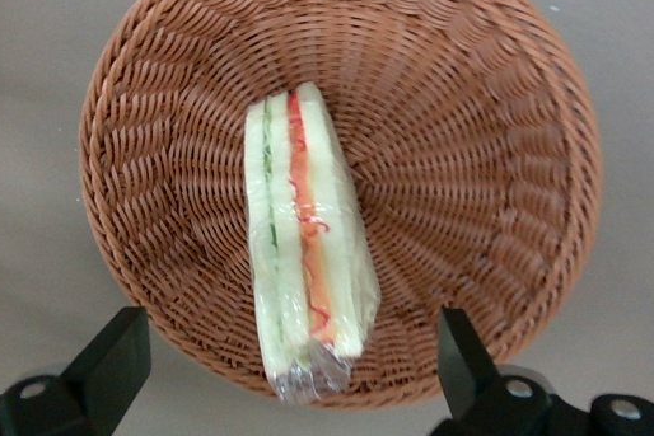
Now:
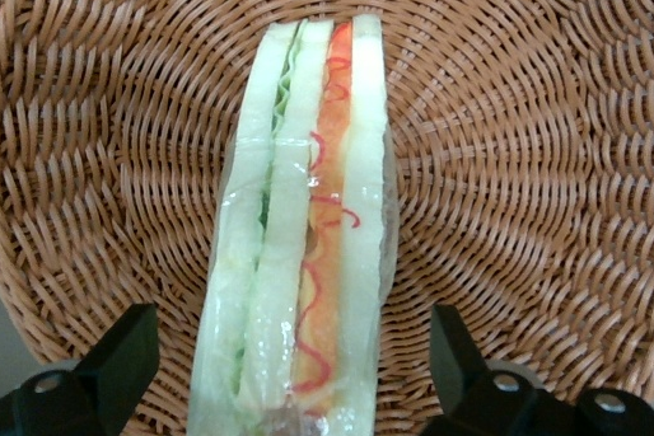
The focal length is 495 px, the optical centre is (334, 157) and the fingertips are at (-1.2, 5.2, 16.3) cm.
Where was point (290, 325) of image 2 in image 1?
[302, 298]
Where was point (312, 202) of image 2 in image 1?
[299, 224]
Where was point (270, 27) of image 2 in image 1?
[248, 109]
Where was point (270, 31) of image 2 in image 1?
[249, 112]
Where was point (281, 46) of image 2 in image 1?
[259, 122]
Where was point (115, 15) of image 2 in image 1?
[153, 130]
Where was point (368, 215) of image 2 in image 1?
[334, 222]
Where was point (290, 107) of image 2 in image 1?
[273, 165]
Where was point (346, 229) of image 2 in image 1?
[322, 234]
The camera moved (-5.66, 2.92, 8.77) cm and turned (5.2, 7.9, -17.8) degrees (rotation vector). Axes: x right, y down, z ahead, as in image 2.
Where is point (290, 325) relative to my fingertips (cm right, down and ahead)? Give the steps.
Match in image 1: (302, 298)
Lens distortion: small
With the camera's turn undone = (302, 298) rotated by (-5.2, -7.9, 17.8) degrees = (180, 323)
Parallax in x = 180 - 290 = -110 px
Pixels from centre = 180 - 334 = -154 px
Depth = (focal length × move right - pixels from centre × move ahead) / parallax = (495 × (-5.66) - (-154) × 8.77) / (-110) = (-2801.7 - (-1350.58)) / (-110) = -1451.12 / (-110) = 13.2 cm
Right of the camera = (x - centre x) × depth / focal length = (290 - 334) × 13.2 / 495 = -1.2 cm
Down from the camera = (y - centre y) × depth / focal length = (325 - 157) × 13.2 / 495 = 4.5 cm
From the fingertips = (right, down, depth) - fingertips = (-1.2, 4.5, 13.2) - (-1.2, 5.2, 16.3) = (0.0, -0.7, -3.1) cm
Would the fingertips close on that exact spot? maybe
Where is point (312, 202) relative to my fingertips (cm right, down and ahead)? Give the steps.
Match in image 1: (299, 224)
Lens distortion: small
With the camera's turn undone = (299, 224) rotated by (-5.2, -7.9, 17.8) degrees = (202, 246)
Parallax in x = 202 - 312 = -110 px
Pixels from centre = 202 - 334 = -132 px
Depth = (focal length × move right - pixels from centre × move ahead) / parallax = (495 × (-5.66) - (-132) × 8.77) / (-110) = (-2801.7 - (-1157.64)) / (-110) = -1644.06 / (-110) = 14.9 cm
Right of the camera = (x - centre x) × depth / focal length = (312 - 334) × 14.9 / 495 = -0.7 cm
Down from the camera = (y - centre y) × depth / focal length = (202 - 157) × 14.9 / 495 = 1.4 cm
From the fingertips = (right, down, depth) - fingertips = (-0.7, 1.4, 14.9) - (-1.2, 5.2, 16.3) = (0.5, -3.8, -1.4) cm
Would the fingertips close on that exact spot? no
